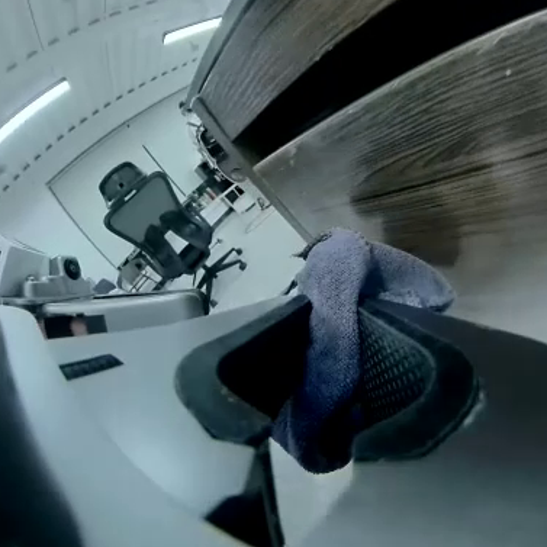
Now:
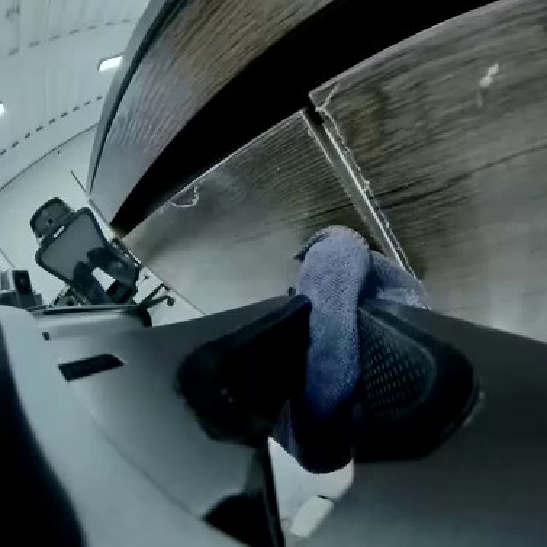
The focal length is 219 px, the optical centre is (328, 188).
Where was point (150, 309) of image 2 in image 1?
[217, 275]
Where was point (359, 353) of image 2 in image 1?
on the gripper
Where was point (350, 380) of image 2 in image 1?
on the gripper
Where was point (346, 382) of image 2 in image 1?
on the gripper
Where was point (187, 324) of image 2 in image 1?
on the gripper
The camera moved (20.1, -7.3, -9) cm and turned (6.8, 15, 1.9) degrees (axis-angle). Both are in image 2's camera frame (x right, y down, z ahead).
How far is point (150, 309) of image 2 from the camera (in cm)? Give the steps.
In image 1: (217, 275)
Lens distortion: too large to triangulate
Depth: about 144.2 cm
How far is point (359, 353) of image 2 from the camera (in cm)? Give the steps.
In image 1: it moves with the camera, so can't triangulate
Depth: about 8.4 cm
